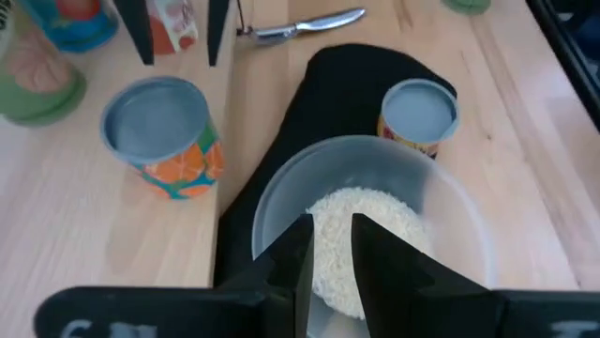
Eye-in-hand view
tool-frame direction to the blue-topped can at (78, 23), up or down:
Up.
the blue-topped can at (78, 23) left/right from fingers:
Left: 21 centimetres.
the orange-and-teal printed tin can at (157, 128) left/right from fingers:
Left: 10 centimetres.
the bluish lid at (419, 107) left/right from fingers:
Right: 9 centimetres.
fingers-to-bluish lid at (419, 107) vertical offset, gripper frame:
Up: 2 centimetres.
